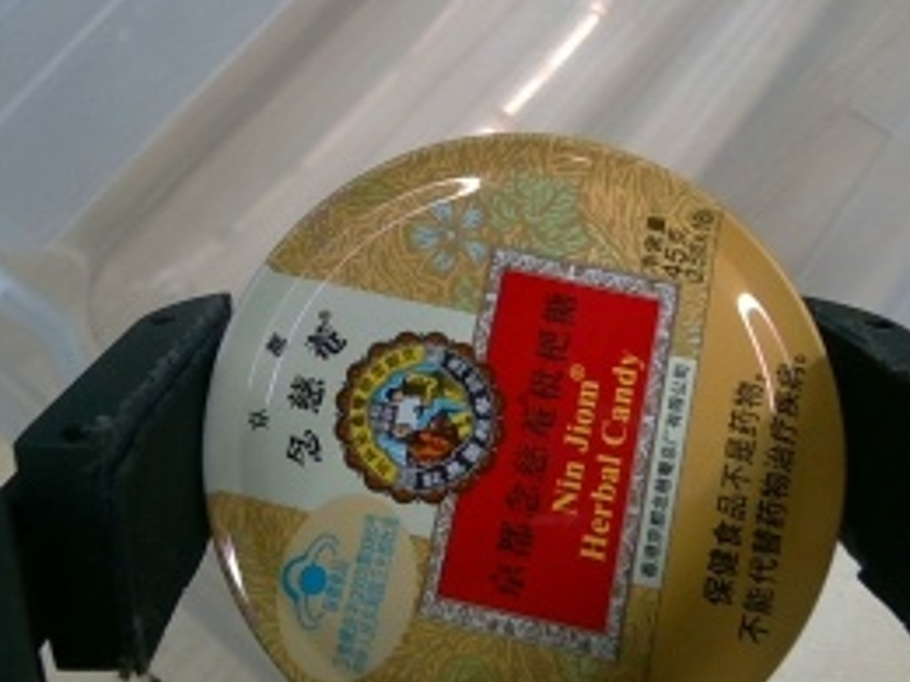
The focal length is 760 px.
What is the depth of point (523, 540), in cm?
7.5
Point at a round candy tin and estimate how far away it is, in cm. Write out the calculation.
Position in the image: (526, 449)
Opposite edges: (208, 423), (838, 423)
Size in the image = 838 − 208 = 630 px
Actual size ≈ 6.4 cm
Distance from the camera = focal length × actual size / size in the image = 760 × 6.4 / 630 = 7.7 cm
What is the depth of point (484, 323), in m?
0.077
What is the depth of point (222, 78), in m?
0.259
